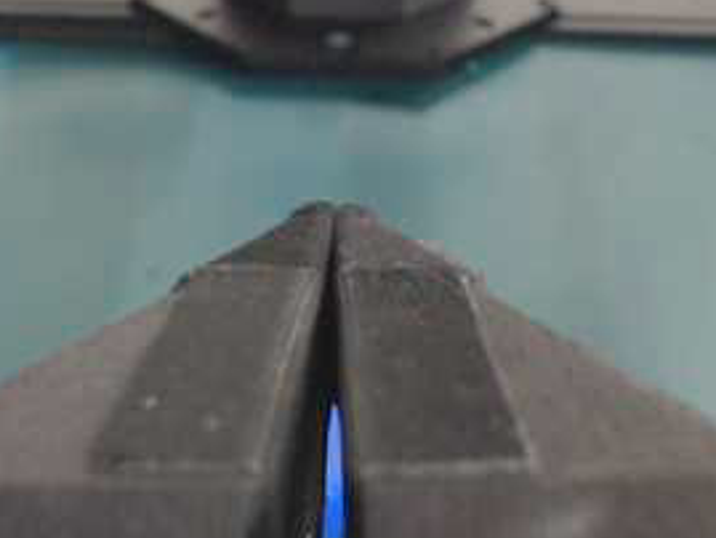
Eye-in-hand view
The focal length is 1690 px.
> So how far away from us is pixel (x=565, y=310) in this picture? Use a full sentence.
Looking through the camera, pixel (x=565, y=310) is about 25.9 inches away.
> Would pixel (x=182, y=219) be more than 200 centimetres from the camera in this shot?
no
